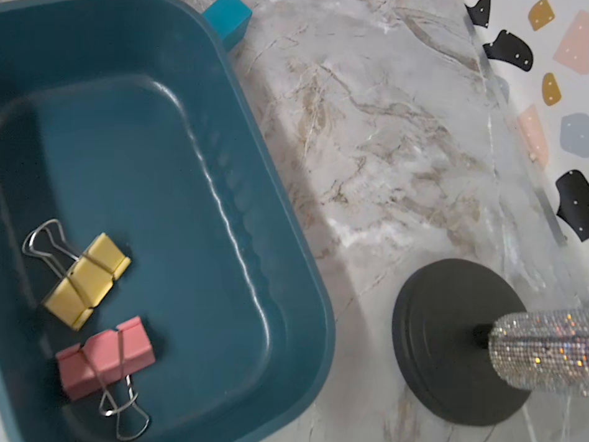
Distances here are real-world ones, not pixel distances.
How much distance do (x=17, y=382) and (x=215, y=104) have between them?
0.186 meters

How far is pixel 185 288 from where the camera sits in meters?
0.261

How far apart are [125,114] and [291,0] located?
7.13 inches

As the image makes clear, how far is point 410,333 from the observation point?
0.989 ft

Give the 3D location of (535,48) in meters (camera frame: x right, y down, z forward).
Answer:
(0.215, -0.144, 0.441)

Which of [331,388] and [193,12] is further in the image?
[331,388]

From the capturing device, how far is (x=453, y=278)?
328 millimetres

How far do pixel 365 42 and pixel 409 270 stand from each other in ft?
0.627

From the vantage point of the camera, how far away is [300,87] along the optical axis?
0.353 m

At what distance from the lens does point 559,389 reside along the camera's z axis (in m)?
0.218

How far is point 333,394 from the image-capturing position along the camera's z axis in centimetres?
28.1

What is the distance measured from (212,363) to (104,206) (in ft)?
0.386

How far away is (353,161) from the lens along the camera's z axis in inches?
13.75

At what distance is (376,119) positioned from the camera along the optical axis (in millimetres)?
372

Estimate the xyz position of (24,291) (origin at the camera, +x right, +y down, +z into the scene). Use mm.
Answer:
(-160, 38, 223)

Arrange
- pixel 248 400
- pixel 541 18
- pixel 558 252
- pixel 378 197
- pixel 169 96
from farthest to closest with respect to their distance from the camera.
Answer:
1. pixel 541 18
2. pixel 558 252
3. pixel 378 197
4. pixel 169 96
5. pixel 248 400

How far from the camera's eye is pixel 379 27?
1.338 feet

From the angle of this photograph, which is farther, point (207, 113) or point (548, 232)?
point (548, 232)

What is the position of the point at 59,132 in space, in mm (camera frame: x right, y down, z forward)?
(-156, -55, 261)

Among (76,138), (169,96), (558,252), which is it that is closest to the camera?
(76,138)

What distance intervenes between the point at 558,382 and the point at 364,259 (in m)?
0.139

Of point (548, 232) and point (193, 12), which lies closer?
point (193, 12)

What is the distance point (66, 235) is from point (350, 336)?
7.92 inches
